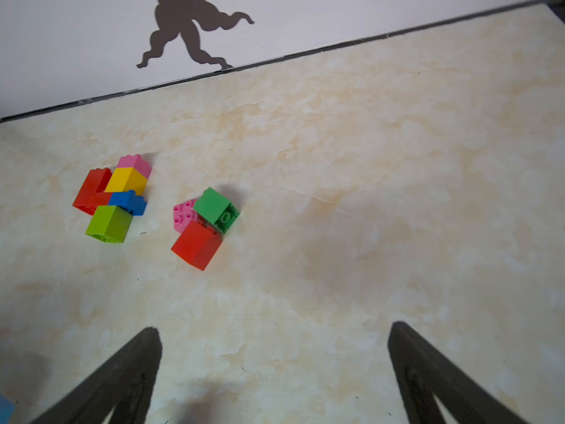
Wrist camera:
To line up with the green brick at pixel [110, 223], the gripper should sidestep left.
Looking at the pink brick at pixel [131, 161], you'd find the gripper off to the right in this shot.
